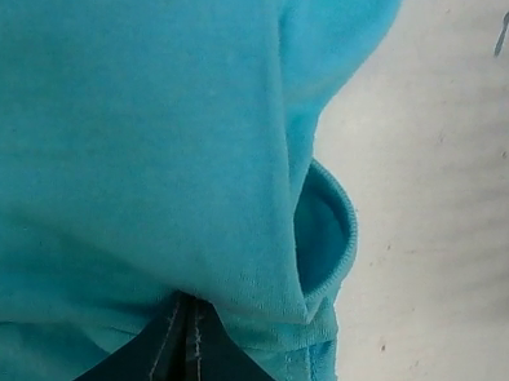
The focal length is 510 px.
Tell me if the teal cloth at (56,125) is further right than the fingers.
A) No
B) Yes
A
What advance is still needed to bring the fingertips level with the teal cloth?
2.1 centimeters
